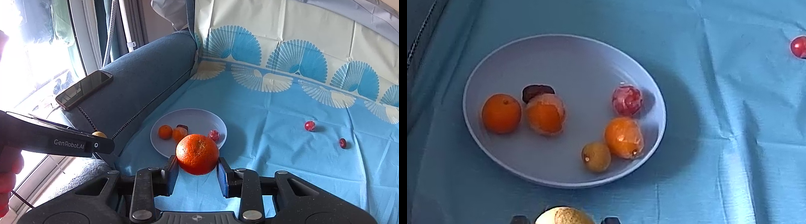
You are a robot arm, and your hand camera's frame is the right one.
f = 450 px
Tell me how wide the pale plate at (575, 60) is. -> 20.1 cm
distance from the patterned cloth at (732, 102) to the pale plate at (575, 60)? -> 18.6 cm
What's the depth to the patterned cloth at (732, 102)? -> 49.4 cm
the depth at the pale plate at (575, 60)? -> 49.7 cm
